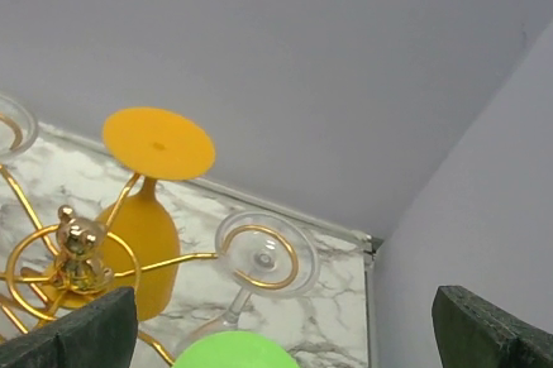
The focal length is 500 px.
L/R offset to the yellow goblet from the tips (millimeters)? left by 95
How far is it, along the gripper's heading, from the fingertips to the yellow goblet (millimeters)? Digits only. 185
